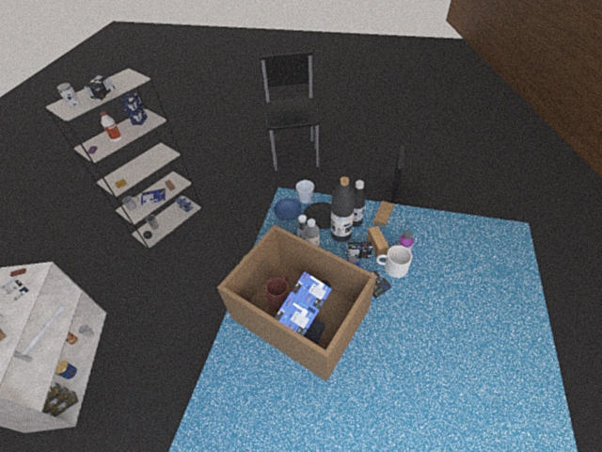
I'd like to know which is nearer the camera: the cup seen at (305, 187) or the block seen at (377, 241).
It's the block.
I'd like to know which is nearer the camera: the box seen at (383, 214) or the spot at (192, 221).
It's the box seen at (383, 214).
I'd like to know which is nearer the camera: the mug seen at (398, 257) or the spot at (284, 307).
It's the spot at (284, 307).
I'd like to know which is nearer the camera: the spot at (592, 345) or the spot at (349, 269).
It's the spot at (349, 269).
I'd like to know which is nearer the camera: the spot at (486, 294) or the spot at (336, 362).
It's the spot at (336, 362).
If you measured straight from the box seen at (383, 214) to the block seen at (377, 241) with a ruler, what would you get in meters?
Just about 0.19 m.
Tell me how far into the scene the spot at (157, 282) sits, measured from the camera. Use meters.
The spot at (157, 282) sits about 2.44 m away.
